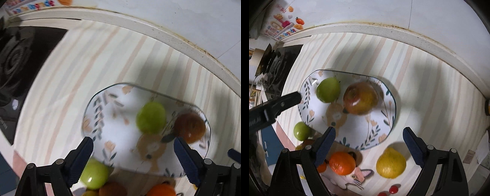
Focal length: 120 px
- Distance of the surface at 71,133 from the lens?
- Depth: 22.5 cm.
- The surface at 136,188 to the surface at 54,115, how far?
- About 24.8 cm.
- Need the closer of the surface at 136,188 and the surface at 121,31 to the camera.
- That's the surface at 136,188.
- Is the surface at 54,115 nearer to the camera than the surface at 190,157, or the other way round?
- Pretty sure it's the surface at 190,157.
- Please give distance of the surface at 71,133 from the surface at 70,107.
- Looks like 5.6 cm.
